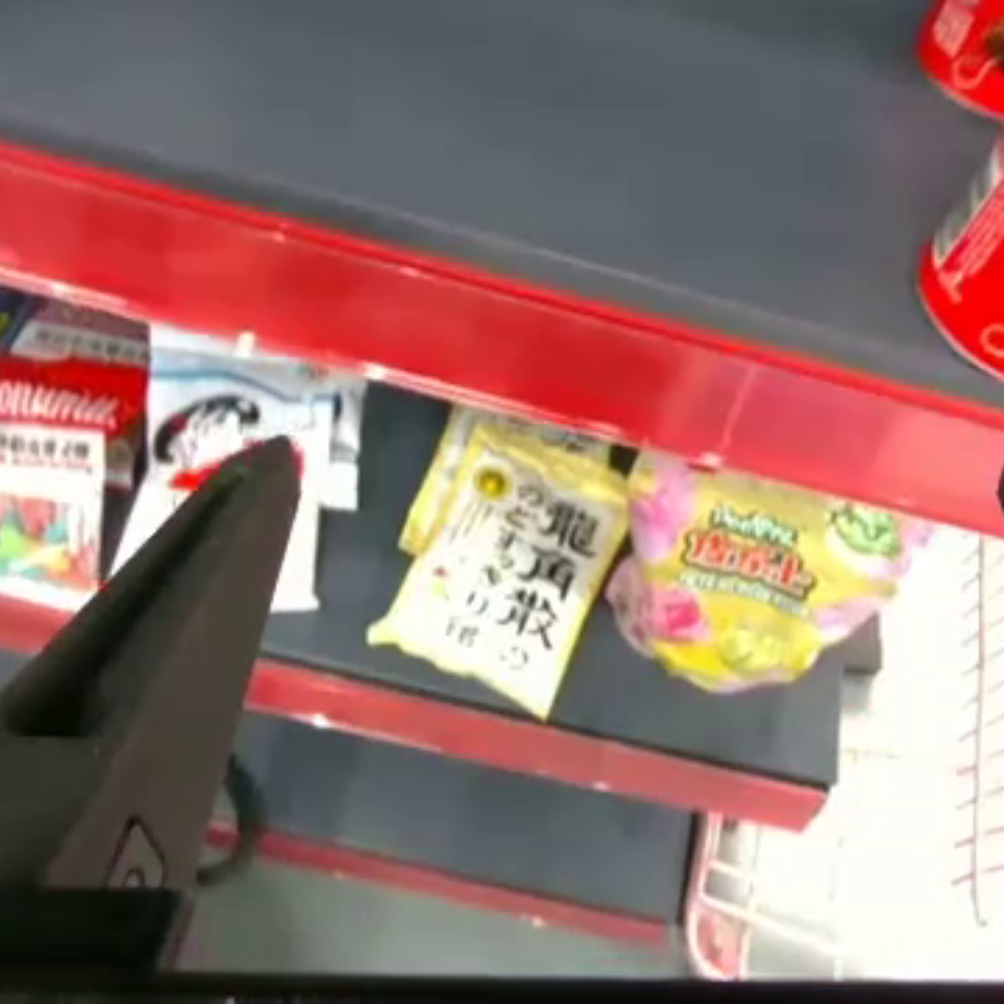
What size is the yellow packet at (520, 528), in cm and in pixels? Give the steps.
Actual size ≈ 18.2 cm
Opposite edges: (458, 672), (555, 450)
Apparent size = √((555 − 458)² + (672 − 450)²) = 242 px
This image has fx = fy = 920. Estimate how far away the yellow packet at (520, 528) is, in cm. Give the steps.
Distance = focal length × actual size ÷ apparent size = 920 × 18.2 ÷ 242 = 69.2 cm
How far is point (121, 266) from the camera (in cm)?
26.5
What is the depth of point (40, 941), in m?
0.061
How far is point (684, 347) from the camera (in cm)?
26.3
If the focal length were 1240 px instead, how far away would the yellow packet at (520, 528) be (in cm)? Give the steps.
Distance = focal length × actual size ÷ apparent size = 1240 × 18.2 ÷ 242 = 93.3 cm
